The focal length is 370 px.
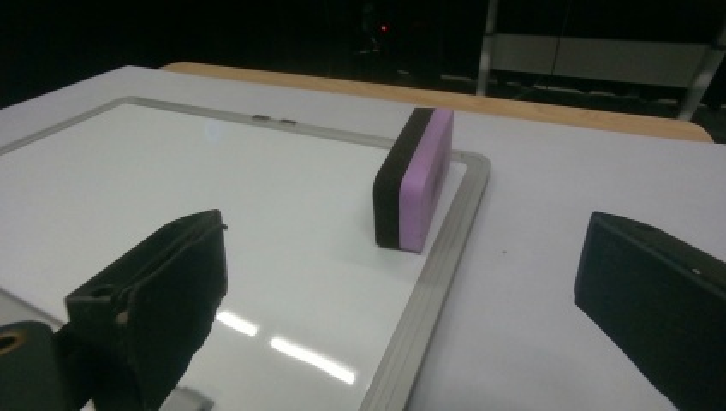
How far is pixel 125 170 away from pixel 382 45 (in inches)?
74.02

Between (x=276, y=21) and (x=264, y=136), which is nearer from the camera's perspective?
(x=264, y=136)

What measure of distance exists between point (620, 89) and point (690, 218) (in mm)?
1646

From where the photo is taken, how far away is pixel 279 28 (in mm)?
1711

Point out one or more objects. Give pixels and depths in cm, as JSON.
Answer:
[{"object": "eraser", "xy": [411, 180], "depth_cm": 20.3}]

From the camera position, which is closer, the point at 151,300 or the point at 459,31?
the point at 151,300

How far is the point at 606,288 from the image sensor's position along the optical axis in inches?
3.21

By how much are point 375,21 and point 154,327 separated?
207.8 cm

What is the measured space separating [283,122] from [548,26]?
153.6 centimetres

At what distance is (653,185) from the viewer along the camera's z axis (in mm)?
282

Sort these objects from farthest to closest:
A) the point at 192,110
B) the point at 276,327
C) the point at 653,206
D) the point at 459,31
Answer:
the point at 459,31 > the point at 192,110 > the point at 653,206 > the point at 276,327

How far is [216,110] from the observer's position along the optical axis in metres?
0.411

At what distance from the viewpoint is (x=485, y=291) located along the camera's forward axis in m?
0.213

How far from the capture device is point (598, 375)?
0.563 ft

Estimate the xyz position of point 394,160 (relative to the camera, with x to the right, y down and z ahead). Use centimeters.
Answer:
(1.9, -2.6, 21.8)

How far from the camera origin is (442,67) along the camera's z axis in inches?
74.80

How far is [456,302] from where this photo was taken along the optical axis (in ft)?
0.684

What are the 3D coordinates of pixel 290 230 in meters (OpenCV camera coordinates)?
(-0.048, 0.017, 0.250)
